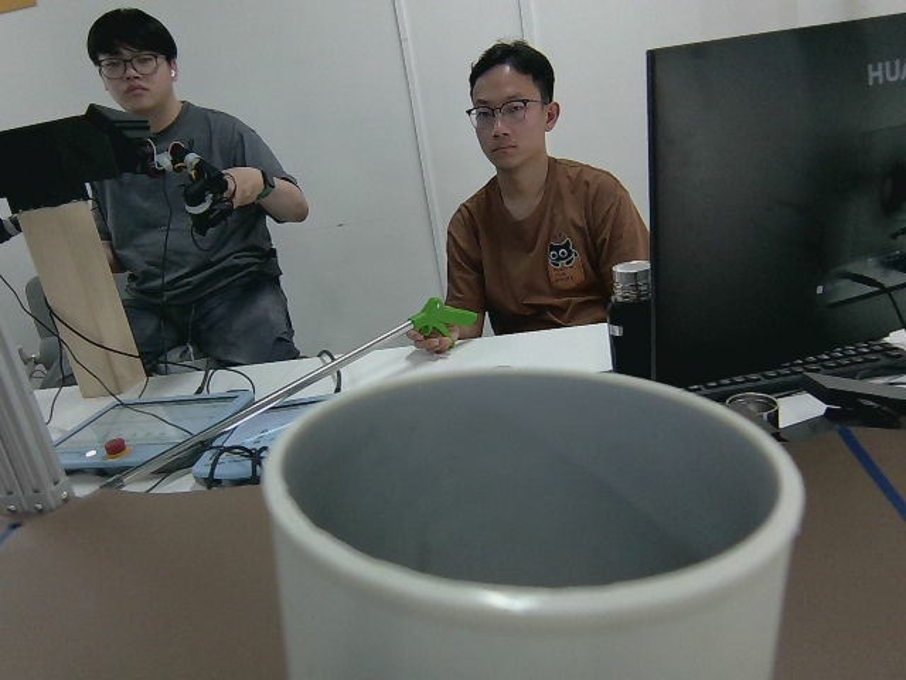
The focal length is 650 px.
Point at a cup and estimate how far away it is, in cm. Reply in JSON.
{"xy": [491, 523], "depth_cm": 14.6}
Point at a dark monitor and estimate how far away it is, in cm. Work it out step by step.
Pixel: (779, 128)
Opposite edges: (776, 31), (782, 364)
Size in the image = √((782 − 776)² + (364 − 31)²) = 333 px
Actual size ≈ 31.7 cm
Distance = focal length × actual size ÷ size in the image = 650 × 31.7 ÷ 333 = 61.9 cm
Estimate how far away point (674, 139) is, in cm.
55.9
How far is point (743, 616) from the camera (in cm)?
8.3
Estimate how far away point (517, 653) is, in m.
0.075
